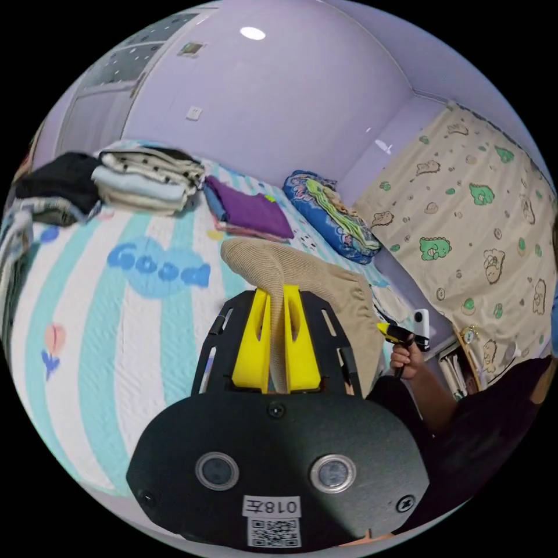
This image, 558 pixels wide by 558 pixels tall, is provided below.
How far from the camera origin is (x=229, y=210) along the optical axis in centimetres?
49.5

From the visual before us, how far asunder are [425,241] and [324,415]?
1.445 metres

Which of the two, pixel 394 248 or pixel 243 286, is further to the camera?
pixel 394 248

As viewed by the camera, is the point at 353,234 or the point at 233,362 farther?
the point at 353,234

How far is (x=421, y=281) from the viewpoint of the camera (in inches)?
37.65

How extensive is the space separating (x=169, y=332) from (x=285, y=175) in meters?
1.680

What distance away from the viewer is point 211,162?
103.8 cm

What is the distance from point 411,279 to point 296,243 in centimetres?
103.2

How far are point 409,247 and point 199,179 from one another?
139.1 cm

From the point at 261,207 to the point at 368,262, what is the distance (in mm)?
1138

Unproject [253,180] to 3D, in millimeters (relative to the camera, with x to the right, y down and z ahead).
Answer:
(-236, -890, 1240)

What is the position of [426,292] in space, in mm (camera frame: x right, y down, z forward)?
(1089, 70, 930)

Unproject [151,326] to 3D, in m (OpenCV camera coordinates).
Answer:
(-0.223, 0.075, 0.222)

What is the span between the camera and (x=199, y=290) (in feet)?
1.084

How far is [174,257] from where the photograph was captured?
1.142ft

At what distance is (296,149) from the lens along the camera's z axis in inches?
49.04

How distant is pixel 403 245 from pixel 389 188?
23.29 inches

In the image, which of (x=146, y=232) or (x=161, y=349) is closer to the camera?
(x=161, y=349)

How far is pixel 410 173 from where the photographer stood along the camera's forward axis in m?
0.977

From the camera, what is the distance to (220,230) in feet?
1.703

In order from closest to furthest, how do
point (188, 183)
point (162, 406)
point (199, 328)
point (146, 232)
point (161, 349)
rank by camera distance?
point (162, 406)
point (161, 349)
point (199, 328)
point (146, 232)
point (188, 183)

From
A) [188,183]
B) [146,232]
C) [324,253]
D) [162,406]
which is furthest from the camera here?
[324,253]

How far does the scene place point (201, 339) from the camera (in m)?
0.265
